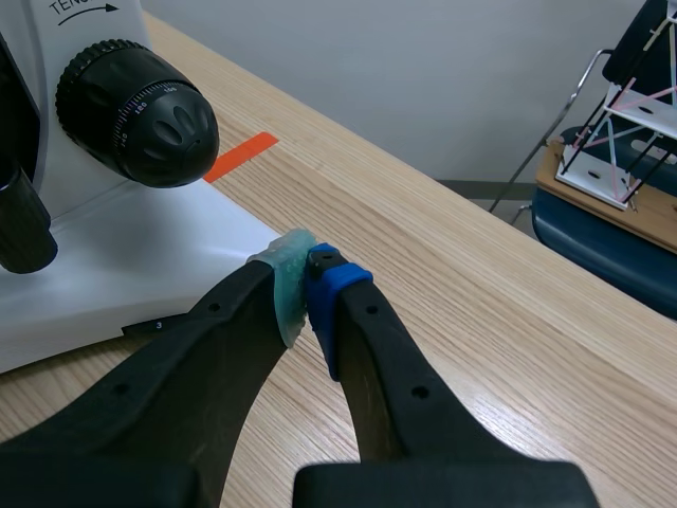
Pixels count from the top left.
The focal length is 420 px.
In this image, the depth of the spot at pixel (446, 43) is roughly 42.2 inches.
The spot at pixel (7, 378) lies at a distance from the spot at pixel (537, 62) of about 49.7 inches.
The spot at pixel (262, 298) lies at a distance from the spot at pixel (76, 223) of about 6.7 inches.
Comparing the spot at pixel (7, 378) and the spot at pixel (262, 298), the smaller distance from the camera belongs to the spot at pixel (262, 298).
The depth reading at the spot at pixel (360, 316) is 3.5 inches.
